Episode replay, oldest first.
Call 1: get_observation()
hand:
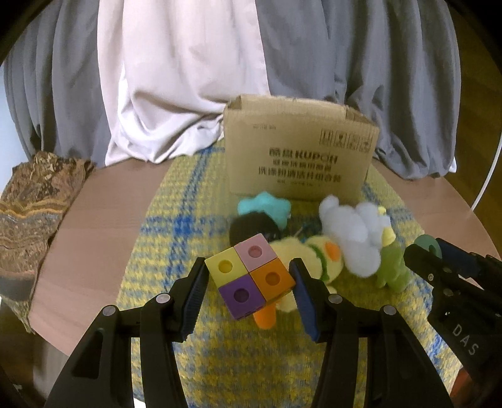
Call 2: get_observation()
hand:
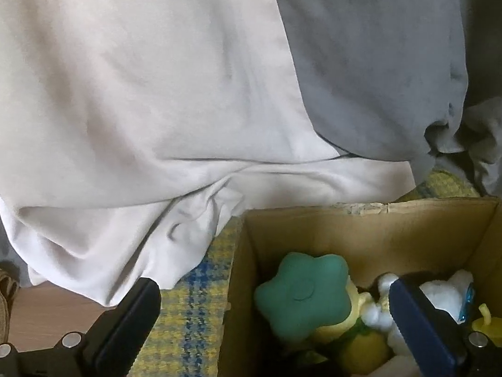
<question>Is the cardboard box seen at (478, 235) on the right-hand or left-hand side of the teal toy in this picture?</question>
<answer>right</answer>
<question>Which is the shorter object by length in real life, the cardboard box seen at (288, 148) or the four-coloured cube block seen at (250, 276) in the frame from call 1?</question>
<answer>the four-coloured cube block</answer>
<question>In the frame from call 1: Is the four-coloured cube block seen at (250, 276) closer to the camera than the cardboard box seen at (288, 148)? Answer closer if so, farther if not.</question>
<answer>closer</answer>
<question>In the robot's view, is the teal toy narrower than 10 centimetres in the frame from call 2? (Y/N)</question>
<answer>Y</answer>
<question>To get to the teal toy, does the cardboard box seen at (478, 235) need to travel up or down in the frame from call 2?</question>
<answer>down</answer>
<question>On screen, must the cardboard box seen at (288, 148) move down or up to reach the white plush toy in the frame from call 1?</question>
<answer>down</answer>
